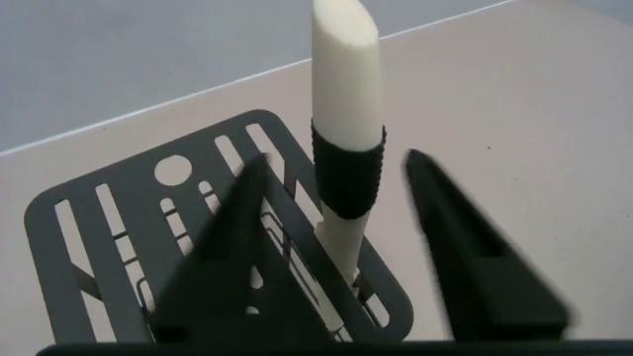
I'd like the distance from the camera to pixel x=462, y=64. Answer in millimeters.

575 millimeters

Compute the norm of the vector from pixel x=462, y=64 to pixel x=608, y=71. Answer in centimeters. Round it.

27 centimeters

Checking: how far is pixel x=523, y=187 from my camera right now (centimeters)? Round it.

40 centimeters

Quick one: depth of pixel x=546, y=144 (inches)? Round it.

18 inches

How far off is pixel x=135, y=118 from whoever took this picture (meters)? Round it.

0.47 meters

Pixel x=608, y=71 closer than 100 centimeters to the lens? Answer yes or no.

Yes

